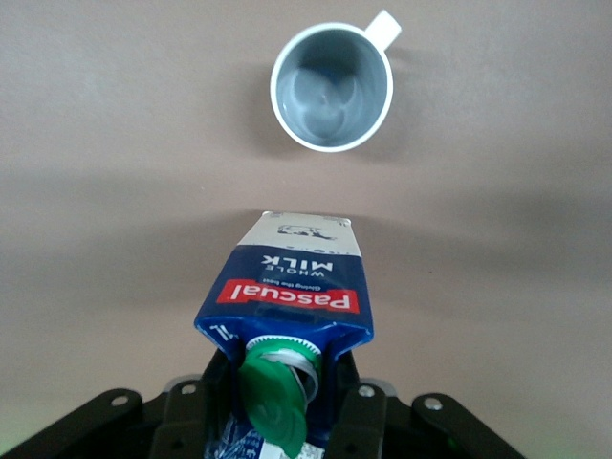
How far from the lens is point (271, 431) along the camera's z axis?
12.5 cm

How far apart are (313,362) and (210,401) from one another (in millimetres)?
36

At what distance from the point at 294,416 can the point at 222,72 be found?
30.2 cm

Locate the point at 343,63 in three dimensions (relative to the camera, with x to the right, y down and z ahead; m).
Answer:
(0.030, -0.144, 0.313)

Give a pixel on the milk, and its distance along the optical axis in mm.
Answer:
[287, 287], 153 mm

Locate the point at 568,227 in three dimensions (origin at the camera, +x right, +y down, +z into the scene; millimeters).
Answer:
(264, -7, 374)

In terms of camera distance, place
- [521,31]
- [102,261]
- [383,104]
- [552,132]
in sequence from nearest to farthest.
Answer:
[383,104]
[521,31]
[552,132]
[102,261]

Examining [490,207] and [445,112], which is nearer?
[445,112]

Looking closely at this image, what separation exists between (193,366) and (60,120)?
280 mm

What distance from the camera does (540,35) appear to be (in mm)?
327

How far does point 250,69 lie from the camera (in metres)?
0.330

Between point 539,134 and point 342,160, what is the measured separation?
18.9 centimetres

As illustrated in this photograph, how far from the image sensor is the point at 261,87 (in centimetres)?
33.4

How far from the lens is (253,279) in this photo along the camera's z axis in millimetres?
159

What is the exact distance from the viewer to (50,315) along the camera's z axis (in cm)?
38.9

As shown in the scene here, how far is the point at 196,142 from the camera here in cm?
34.6

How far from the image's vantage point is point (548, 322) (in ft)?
1.316

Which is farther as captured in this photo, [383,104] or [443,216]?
[443,216]

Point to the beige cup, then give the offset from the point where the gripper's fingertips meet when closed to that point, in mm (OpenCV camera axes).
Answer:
[332,88], offset (31, -192, 166)
